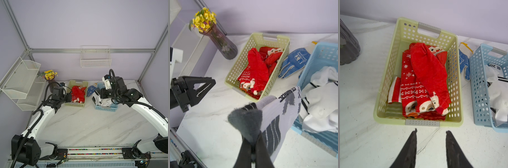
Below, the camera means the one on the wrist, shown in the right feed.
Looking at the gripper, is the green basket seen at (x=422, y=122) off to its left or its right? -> Left.
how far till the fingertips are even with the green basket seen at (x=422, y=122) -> 8.8 cm.
